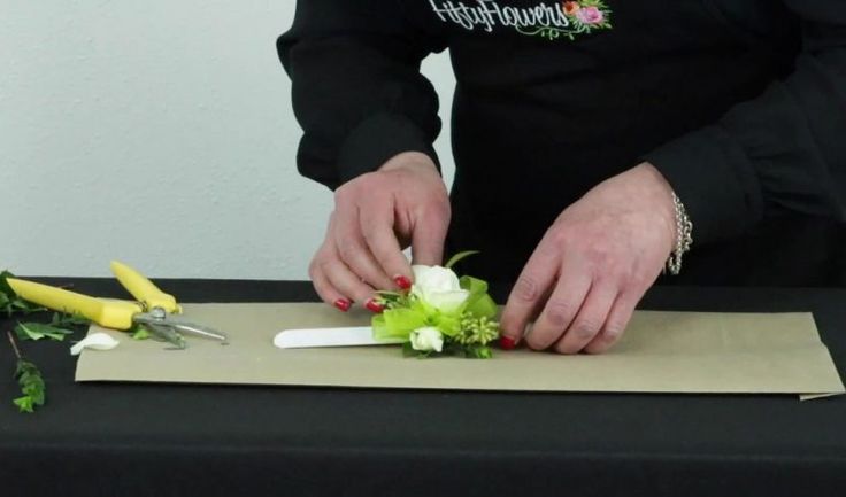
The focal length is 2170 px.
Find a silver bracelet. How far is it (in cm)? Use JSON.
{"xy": [679, 237], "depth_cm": 157.8}
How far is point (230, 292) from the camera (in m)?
1.739
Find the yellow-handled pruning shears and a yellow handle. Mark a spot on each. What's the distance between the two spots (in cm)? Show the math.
Yellow-handled pruning shears: pixel (120, 311), depth ≈ 161.4 cm
Yellow handle: pixel (77, 303), depth ≈ 164.8 cm
Gap across the image ≈ 3.7 cm
Depth gap = 164.8 - 161.4 = 3.4 cm
Distance = √(gap across the image² + depth gap²) = √(3.7² + 3.4²) = 5.0 cm
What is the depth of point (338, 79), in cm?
188.5
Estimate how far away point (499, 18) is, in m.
1.757
